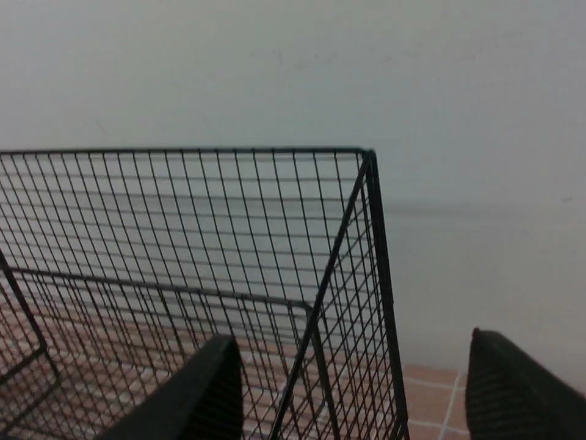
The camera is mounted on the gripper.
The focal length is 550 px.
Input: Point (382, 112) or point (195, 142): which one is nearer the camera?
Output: point (382, 112)
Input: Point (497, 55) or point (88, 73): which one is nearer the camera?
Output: point (497, 55)
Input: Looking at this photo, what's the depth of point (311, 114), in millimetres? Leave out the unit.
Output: 390
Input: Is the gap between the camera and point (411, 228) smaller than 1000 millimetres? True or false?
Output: True.
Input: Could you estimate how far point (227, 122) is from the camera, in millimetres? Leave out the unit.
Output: 429
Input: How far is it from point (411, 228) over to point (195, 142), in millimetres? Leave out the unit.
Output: 187
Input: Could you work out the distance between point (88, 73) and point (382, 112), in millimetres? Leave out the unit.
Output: 247
